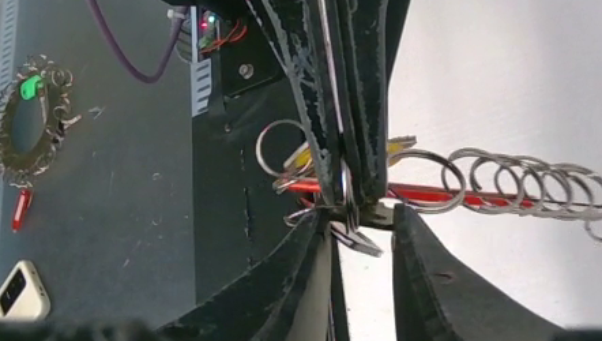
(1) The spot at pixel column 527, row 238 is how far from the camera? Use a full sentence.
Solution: The spot at pixel column 527, row 238 is at a depth of 37.2cm.
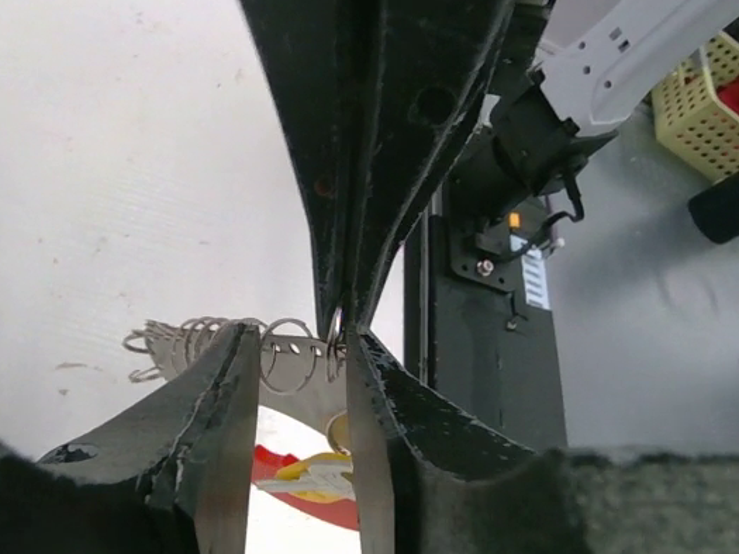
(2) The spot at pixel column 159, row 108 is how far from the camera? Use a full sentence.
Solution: The spot at pixel column 159, row 108 is at a depth of 46.6cm.
